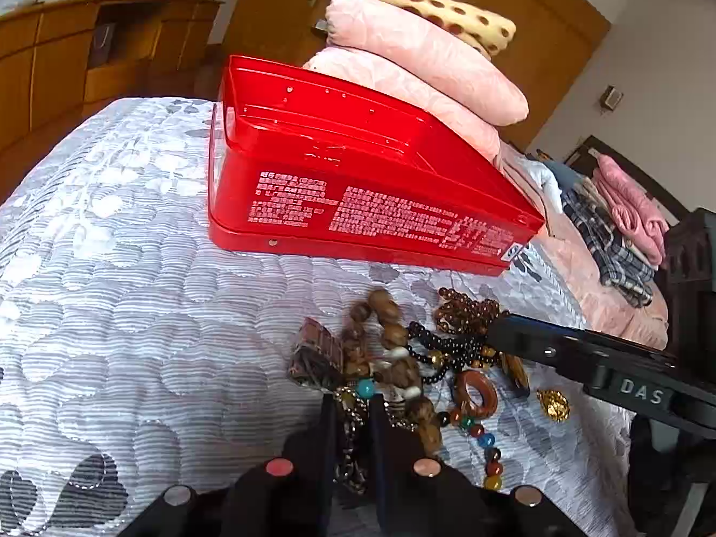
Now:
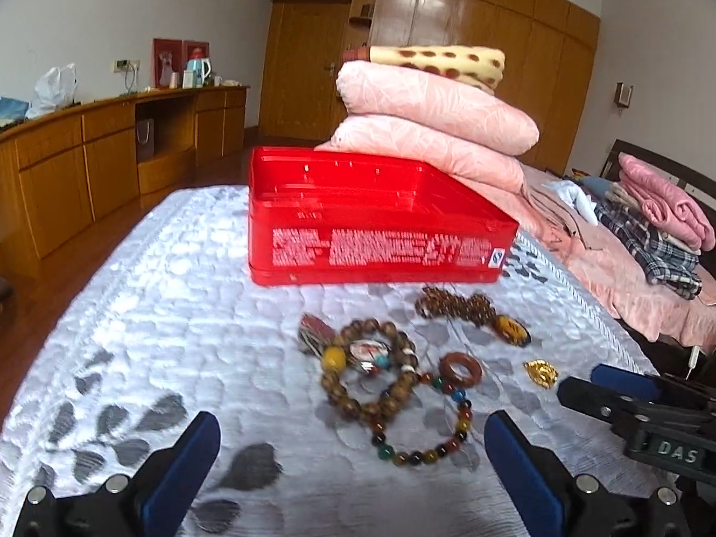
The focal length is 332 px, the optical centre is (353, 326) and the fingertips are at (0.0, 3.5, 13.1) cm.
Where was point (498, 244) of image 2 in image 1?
[519, 238]
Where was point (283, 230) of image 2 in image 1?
[277, 174]
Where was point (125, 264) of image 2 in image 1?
[33, 198]
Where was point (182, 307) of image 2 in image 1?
[103, 279]
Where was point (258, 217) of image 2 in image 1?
[241, 148]
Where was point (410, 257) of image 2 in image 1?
[428, 236]
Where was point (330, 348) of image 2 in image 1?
[348, 380]
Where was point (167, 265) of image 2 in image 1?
[88, 203]
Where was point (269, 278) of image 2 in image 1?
[237, 239]
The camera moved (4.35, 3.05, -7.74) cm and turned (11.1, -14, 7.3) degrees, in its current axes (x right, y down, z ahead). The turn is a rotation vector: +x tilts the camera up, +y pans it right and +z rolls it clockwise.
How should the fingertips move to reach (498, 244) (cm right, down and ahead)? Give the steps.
Same point in image 1: (519, 238)
Lens distortion: large, but it has little effect on this depth
With the camera's turn undone = (519, 238) rotated by (-11.1, 14, -7.3) degrees = (616, 267)
Parallax in x = 616 - 498 = 118 px
Pixels from centre = 616 - 353 = 263 px
Depth = (focal length * move right - pixels from centre * move ahead) / parallax = (332 * 4.35 - 263 * (-7.74)) / 118 = (1444.2 - (-2035.62)) / 118 = 3479.82 / 118 = 29.5 cm
Right of the camera ~ 14.1 cm
Down from the camera ~ -8.0 cm
From the fingertips = (right, down, depth) - fingertips = (14.1, -8.0, 29.5) - (0.0, 3.5, 13.1) = (14.1, -11.5, 16.4) cm
Between the fingers? no
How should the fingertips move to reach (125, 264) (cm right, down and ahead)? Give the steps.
Same point in image 1: (33, 198)
Lens distortion: too large to triangulate
Depth by eye ~ 24.9 cm
Right of the camera ~ -21.0 cm
Down from the camera ~ -5.7 cm
From the fingertips = (right, down, depth) - fingertips = (-21.0, -5.7, 24.9) - (0.0, 3.5, 13.1) = (-21.0, -9.2, 11.8) cm
Between the fingers? no
